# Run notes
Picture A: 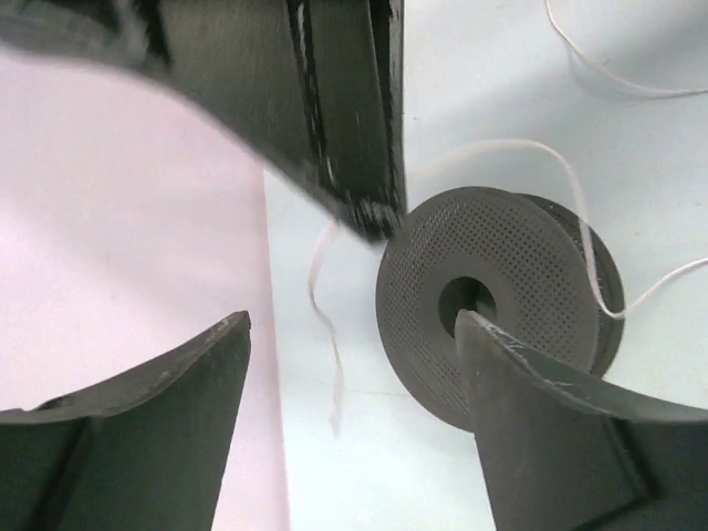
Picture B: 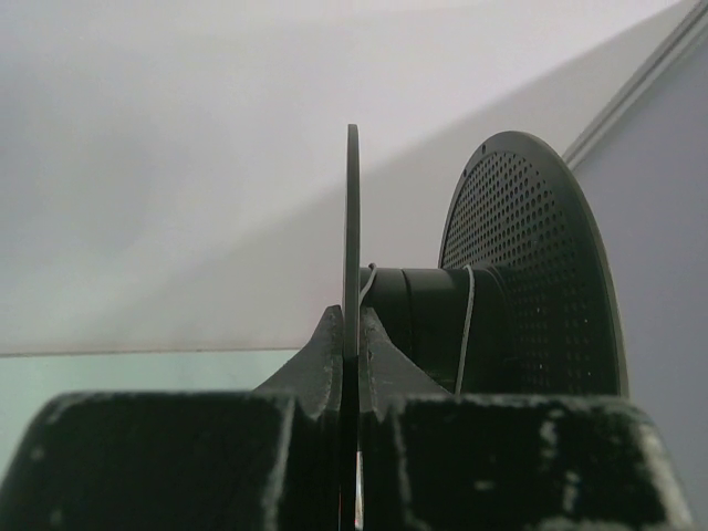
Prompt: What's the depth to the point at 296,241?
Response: about 68.8 cm

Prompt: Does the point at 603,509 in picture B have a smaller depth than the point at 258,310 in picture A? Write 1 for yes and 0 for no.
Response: 1

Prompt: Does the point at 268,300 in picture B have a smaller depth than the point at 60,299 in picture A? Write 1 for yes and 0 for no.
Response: 0

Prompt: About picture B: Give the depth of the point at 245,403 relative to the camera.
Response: about 3.5 cm

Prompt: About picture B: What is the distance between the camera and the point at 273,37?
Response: about 44.8 cm

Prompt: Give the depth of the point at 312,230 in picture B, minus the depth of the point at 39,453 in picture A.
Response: 63.4 cm

